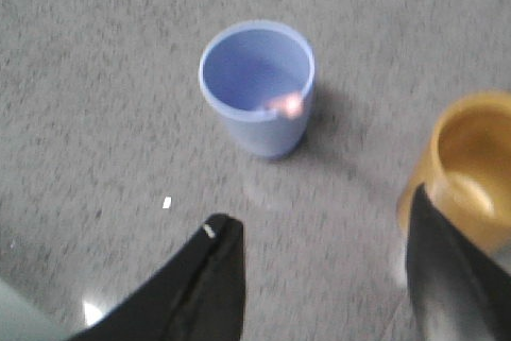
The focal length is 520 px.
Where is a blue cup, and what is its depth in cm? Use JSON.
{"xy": [259, 61], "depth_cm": 40.0}
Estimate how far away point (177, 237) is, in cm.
40.4
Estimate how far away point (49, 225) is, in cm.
40.9
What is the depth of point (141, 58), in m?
0.483
